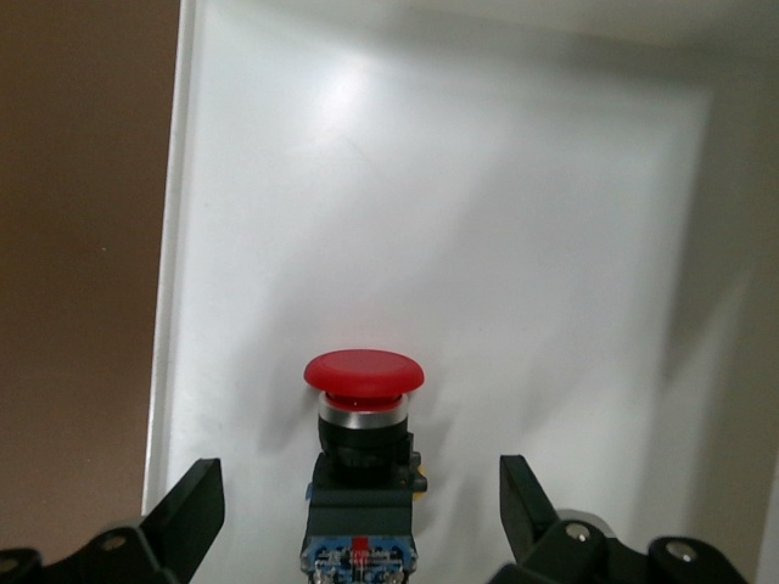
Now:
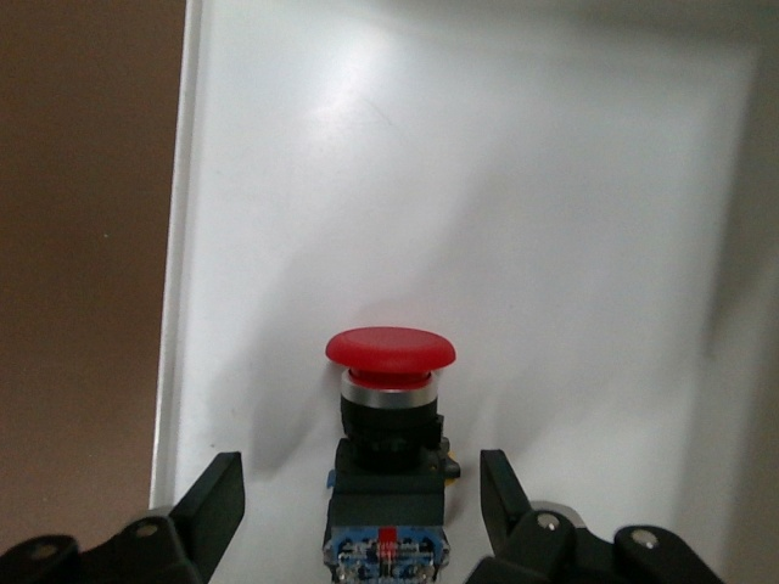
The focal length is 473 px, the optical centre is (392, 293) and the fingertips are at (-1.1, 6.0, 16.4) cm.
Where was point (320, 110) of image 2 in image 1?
[302, 147]
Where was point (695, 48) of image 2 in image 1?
[656, 88]
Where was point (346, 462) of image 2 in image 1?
[323, 476]
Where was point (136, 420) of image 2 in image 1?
[132, 425]
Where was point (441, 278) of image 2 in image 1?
[414, 302]
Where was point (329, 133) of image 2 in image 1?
[310, 168]
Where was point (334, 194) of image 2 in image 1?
[315, 224]
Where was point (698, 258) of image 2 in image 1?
[658, 284]
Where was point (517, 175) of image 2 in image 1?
[489, 210]
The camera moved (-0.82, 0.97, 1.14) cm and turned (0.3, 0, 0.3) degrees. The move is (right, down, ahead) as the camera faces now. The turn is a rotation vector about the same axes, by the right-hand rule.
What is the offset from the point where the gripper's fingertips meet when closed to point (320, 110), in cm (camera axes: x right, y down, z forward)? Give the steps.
Same point in image 1: (302, 147)
Lens distortion: small
Corrected for the turn = (302, 147) rotated by (-0.3, 0, -0.3) degrees = (301, 150)
Shift in y = 150 - 110 = 40 px
Pixels from centre = 150 - 293 = -143 px
Depth = (focal length × move down - pixels from centre × move ahead) / shift = (473 × 0.97 - (-143) × 1.14) / 40 = (458.81 - (-163.02)) / 40 = 621.83 / 40 = 15.5 cm
Right of the camera = (x - centre x) × depth / focal length = (320 - 392) × 15.5 / 473 = -2.4 cm
Down from the camera = (y - centre y) × depth / focal length = (110 - 293) × 15.5 / 473 = -6.0 cm
From the fingertips = (right, down, depth) - fingertips = (-2.4, -6.0, 15.5) - (-1.1, 6.0, 16.4) = (-1.3, -12.0, -0.9) cm
Between the fingers? no
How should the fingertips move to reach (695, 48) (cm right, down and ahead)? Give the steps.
Same point in image 1: (656, 88)
Lens distortion: small
Corrected for the turn = (656, 88) rotated by (-0.3, 0, -0.3) degrees = (654, 90)
Shift in y = 90 - 48 = 42 px
Pixels from centre = 90 - 293 = -203 px
Depth = (focal length × move down - pixels from centre × move ahead) / shift = (473 × 0.97 - (-203) × 1.14) / 42 = (458.81 - (-231.42)) / 42 = 690.23 / 42 = 16.4 cm
Right of the camera ≈ 10.7 cm
Down from the camera ≈ -8.7 cm
From the fingertips = (right, down, depth) - fingertips = (10.7, -8.7, 16.4) - (-1.1, 6.0, 16.4) = (11.8, -14.7, 0.0) cm
Between the fingers? no
